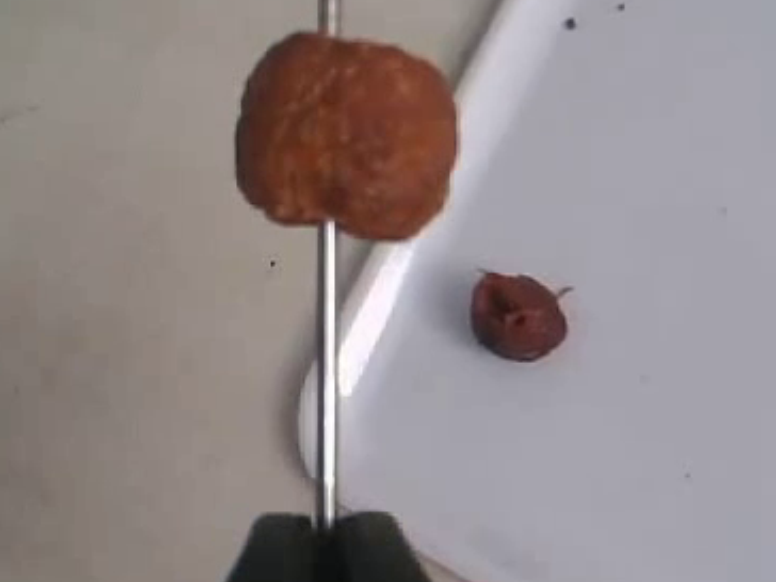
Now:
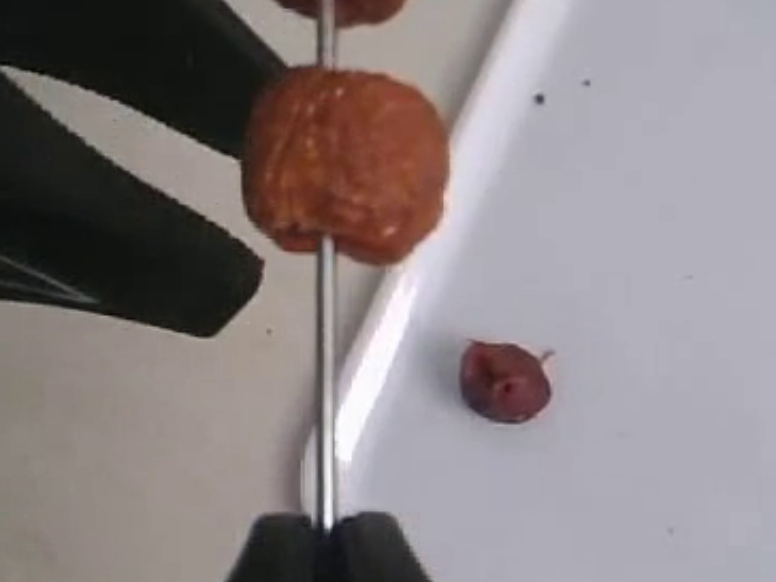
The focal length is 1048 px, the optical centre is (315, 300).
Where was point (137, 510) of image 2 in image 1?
[129, 442]
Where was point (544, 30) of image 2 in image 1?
out of view
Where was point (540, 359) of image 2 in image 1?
[556, 294]
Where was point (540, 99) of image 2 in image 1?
[570, 23]
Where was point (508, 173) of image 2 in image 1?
[532, 101]
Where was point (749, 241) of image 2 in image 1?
out of view
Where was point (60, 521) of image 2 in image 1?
[51, 451]
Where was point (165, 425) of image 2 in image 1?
[162, 356]
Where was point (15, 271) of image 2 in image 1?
moved
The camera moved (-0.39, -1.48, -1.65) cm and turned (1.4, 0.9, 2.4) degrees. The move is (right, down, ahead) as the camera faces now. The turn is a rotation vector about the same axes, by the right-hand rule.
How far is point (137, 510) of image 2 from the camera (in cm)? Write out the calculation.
In image 1: (129, 442)
Lens distortion: small
With the camera's turn undone = (129, 442) rotated by (-1.4, -0.9, -2.4) degrees = (118, 477)
Parallax in y = 477 - 510 = -33 px
Pixels from centre = 477 - 300 = 177 px
Depth = (focal length · move down - pixels from centre · move ahead) / parallax = (1048 · (-1.48) - 177 · (-1.65)) / (-33) = (-1551.04 - (-292.05)) / (-33) = -1258.99 / (-33) = 38.2 cm
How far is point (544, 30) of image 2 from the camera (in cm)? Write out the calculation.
In image 1: out of view, so can't triangulate
Depth by eye ≈ 36.1 cm
